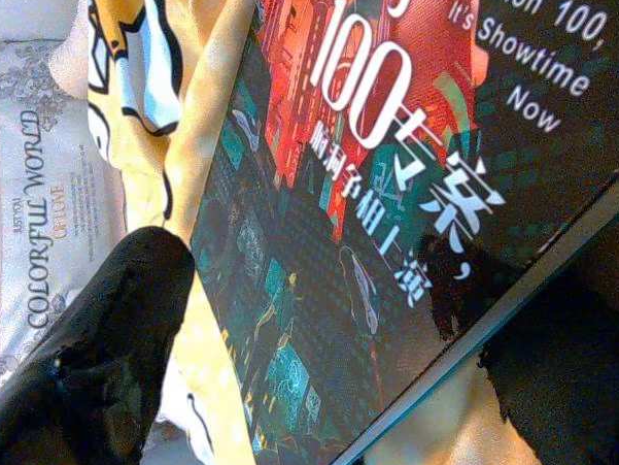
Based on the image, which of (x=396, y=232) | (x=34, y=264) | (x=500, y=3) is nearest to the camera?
(x=500, y=3)

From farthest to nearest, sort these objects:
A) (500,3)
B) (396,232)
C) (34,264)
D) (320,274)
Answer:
(34,264) > (320,274) > (396,232) > (500,3)

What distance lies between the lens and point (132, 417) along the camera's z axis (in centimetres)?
6.6

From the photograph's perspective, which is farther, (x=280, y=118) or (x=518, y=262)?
(x=280, y=118)

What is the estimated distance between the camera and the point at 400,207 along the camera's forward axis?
0.274 feet

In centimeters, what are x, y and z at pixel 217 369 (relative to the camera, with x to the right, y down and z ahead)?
(-4.9, 7.3, 22.3)

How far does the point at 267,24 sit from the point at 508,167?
99 mm

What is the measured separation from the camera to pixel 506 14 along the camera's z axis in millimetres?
62

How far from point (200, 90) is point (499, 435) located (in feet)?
0.514

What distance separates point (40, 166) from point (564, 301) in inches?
24.16

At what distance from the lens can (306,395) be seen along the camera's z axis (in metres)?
0.129

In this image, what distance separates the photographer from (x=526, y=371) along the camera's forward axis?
75mm

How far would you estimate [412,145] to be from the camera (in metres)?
0.080

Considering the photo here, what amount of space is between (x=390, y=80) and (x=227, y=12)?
9.1 cm

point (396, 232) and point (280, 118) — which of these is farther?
point (280, 118)

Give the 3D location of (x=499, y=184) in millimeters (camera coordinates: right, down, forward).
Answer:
(30, -8, 66)

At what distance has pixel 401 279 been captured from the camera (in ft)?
0.279

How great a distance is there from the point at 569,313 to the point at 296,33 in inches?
3.74

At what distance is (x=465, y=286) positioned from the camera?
0.073 m

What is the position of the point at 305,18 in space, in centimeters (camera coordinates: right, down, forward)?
(-0.1, -5.8, 11.1)

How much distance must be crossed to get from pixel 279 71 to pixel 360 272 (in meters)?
0.068

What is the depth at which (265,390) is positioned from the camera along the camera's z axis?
0.161 m

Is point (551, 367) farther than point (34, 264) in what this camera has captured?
No
